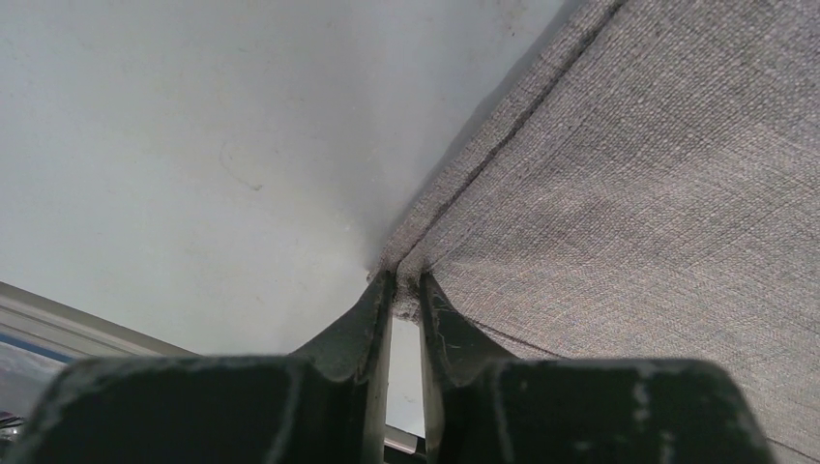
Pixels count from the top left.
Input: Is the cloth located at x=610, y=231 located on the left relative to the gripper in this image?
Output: no
